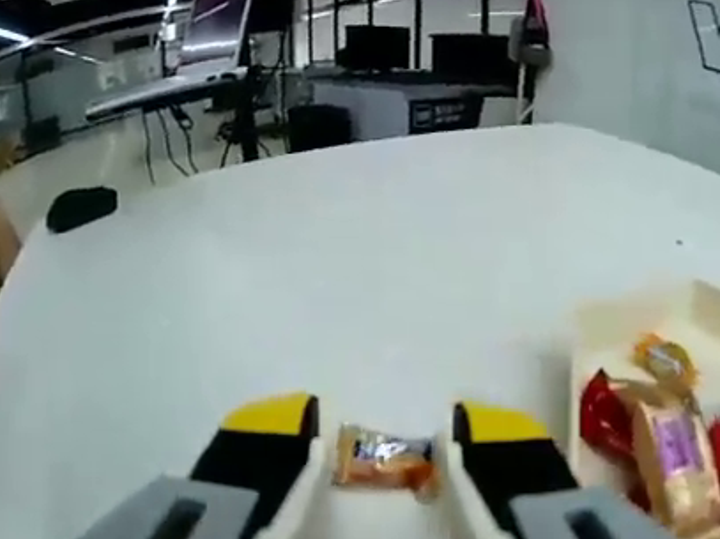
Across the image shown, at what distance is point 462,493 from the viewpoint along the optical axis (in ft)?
0.218

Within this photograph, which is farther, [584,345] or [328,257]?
[328,257]

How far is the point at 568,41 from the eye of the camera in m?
1.751

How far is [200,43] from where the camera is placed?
585mm

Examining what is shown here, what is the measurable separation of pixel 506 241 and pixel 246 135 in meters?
0.620

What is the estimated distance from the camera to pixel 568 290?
0.753ft

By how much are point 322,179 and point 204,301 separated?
24.5 cm

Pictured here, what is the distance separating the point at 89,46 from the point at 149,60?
118.0cm

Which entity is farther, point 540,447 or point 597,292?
point 597,292

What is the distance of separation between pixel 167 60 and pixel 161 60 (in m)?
0.095

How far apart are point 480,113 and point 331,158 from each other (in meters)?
1.984

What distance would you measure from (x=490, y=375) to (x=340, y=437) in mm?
82

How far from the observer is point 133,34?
13.967 feet

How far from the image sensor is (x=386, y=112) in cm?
205.3

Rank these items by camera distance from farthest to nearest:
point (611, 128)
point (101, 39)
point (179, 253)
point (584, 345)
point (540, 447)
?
point (101, 39)
point (611, 128)
point (179, 253)
point (584, 345)
point (540, 447)

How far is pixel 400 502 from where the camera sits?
121 mm

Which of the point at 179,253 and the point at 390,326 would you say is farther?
the point at 179,253

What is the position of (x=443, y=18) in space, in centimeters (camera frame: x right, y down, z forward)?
(85.5, -262.5, 316.4)

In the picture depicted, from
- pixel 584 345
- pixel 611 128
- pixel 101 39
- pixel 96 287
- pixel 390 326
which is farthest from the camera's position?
pixel 101 39

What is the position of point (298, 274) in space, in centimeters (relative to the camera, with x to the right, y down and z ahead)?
(-4.3, 0.4, 25.6)

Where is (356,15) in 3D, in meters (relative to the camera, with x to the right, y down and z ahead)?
(-0.093, -3.411, 4.131)

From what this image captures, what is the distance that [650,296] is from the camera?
6.58 inches

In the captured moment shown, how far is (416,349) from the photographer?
0.194m
